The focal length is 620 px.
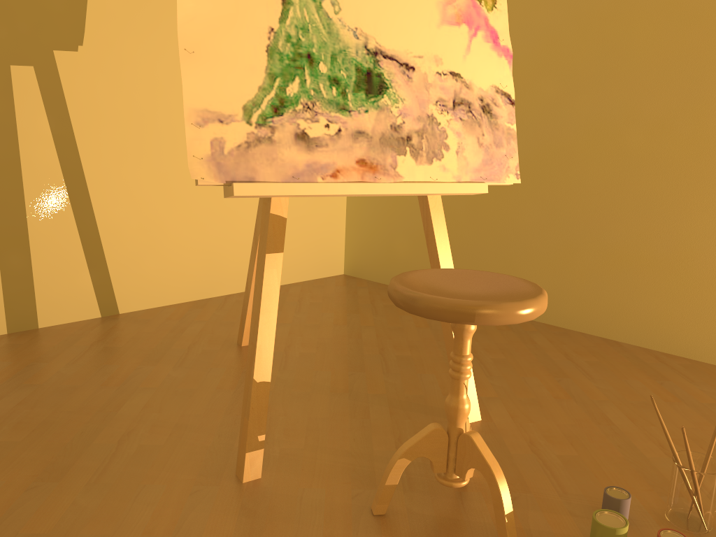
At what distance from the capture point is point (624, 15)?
2651mm

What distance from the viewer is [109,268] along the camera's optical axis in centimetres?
287

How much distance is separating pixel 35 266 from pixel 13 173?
15.6 inches

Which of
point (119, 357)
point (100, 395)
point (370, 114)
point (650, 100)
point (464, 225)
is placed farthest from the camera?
point (464, 225)

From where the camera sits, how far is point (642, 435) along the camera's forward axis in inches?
74.9

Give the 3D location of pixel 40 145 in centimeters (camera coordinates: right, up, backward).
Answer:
(-131, 51, -256)

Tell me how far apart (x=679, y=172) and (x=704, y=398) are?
0.94 meters

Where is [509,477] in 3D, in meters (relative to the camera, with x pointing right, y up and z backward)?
(0.40, -0.55, -1.63)

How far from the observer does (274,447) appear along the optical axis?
174 cm

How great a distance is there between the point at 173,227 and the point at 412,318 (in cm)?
126

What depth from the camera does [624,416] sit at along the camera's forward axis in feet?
6.67

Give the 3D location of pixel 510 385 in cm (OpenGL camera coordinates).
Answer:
(56, -43, -225)

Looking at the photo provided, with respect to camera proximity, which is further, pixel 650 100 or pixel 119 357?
pixel 650 100

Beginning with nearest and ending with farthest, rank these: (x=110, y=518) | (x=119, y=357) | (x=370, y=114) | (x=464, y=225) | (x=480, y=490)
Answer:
1. (x=110, y=518)
2. (x=480, y=490)
3. (x=370, y=114)
4. (x=119, y=357)
5. (x=464, y=225)

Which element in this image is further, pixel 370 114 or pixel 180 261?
pixel 180 261

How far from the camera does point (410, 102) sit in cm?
174

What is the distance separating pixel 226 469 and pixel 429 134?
107 cm

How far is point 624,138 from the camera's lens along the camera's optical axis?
2.71m

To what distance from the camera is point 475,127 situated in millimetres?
1864

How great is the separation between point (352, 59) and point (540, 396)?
1.30 m

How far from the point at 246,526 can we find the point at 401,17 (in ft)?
4.51

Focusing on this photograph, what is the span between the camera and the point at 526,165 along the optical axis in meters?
3.04

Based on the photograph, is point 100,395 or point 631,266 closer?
point 100,395
